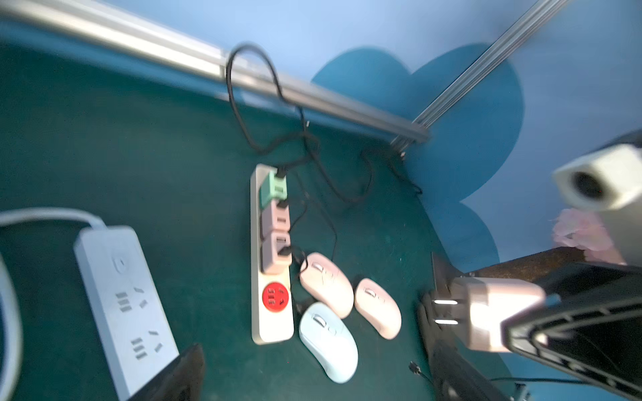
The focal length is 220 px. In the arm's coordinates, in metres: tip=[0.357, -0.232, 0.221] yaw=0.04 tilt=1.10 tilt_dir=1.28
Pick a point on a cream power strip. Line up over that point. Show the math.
Cream power strip: at (273, 322)
Where the gripper would land: (214, 355)
Gap right in the picture ≈ 0.055 m
Gap up in the picture ≈ 0.032 m
Picture right, in the arm's axes = (cos(yaw), sin(yaw)) = (cos(0.04), sin(0.04)) = (0.999, 0.040)
Picture up, in the arm's axes = (-sin(yaw), cos(yaw)) = (-0.040, 0.999)
Move = gap right × picture right + gap up × picture up = 0.055 × (0.999, 0.040) + 0.032 × (-0.040, 0.999) = (0.054, 0.034) m
Goal = tip + move = (0.357, -0.232) + (0.054, 0.034) = (0.411, -0.198) m
Distance to move = √(0.054² + 0.034²) = 0.064 m
Already lined up (within 0.02 m)? 0.064 ≥ 0.02, so no
